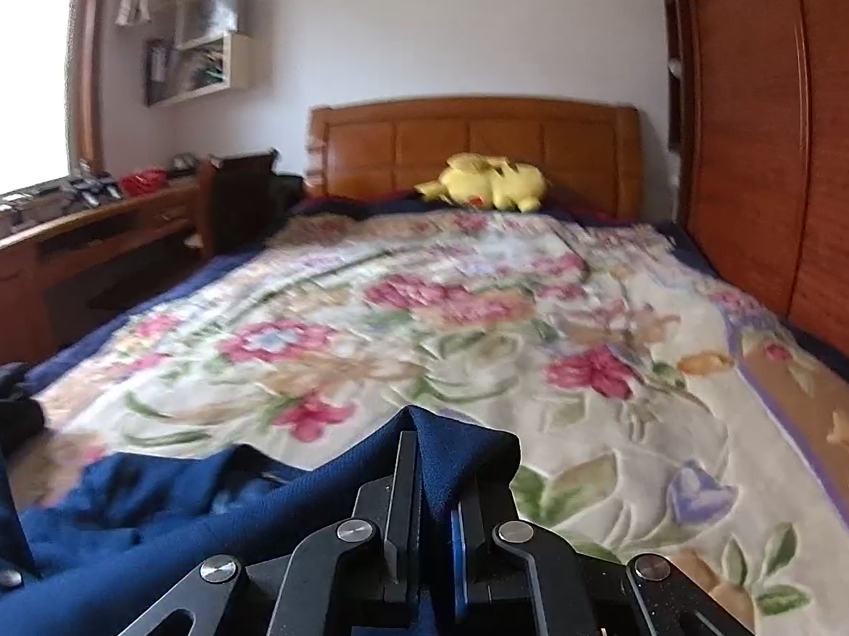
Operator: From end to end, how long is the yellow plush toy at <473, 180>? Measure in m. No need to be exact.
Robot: 0.4
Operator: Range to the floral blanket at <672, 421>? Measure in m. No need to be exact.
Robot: 0.5
